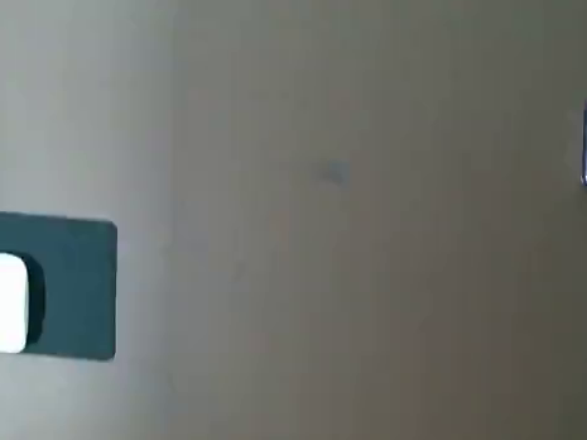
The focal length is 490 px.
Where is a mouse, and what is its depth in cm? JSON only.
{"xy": [1, 272], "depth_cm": 54.2}
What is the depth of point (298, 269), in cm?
54.9
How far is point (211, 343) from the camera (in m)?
0.568
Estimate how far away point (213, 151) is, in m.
0.527
